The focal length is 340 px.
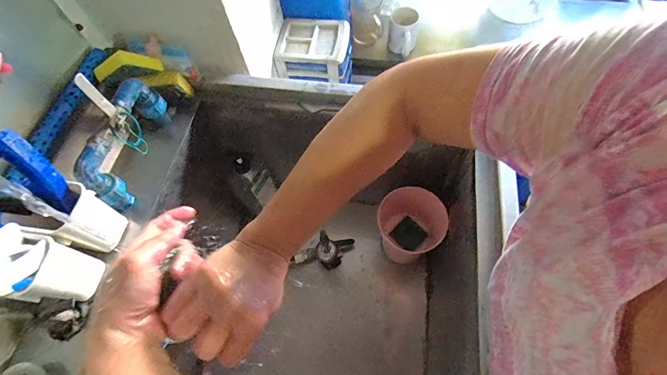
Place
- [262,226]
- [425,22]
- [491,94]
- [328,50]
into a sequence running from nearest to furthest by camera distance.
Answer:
1. [491,94]
2. [262,226]
3. [328,50]
4. [425,22]

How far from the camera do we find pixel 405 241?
84.5 cm

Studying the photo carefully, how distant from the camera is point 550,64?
0.221 m

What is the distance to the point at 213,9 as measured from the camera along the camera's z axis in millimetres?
549

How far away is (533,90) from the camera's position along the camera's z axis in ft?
0.747

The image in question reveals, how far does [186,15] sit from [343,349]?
78.7cm

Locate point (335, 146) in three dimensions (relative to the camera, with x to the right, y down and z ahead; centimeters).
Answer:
(0.3, -4.1, 33.2)

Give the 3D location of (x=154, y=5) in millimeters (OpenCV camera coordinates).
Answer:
(-293, -299, 555)

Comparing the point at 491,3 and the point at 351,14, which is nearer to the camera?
the point at 351,14

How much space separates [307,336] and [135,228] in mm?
489

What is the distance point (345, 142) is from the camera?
12.97 inches

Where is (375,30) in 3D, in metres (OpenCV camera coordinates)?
(0.122, -0.453, 0.958)

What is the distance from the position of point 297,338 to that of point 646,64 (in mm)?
846

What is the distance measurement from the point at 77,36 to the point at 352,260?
74.2 centimetres

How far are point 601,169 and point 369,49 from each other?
92.4 cm

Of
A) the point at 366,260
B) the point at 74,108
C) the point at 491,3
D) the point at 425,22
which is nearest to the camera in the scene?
the point at 74,108

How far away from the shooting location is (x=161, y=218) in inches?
14.59

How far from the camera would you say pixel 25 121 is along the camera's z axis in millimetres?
511

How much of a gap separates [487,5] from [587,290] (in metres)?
1.161

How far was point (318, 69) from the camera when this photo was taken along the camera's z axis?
2.695ft

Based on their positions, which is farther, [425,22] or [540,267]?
[425,22]

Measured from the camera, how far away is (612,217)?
205mm

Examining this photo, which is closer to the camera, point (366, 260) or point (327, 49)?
point (327, 49)
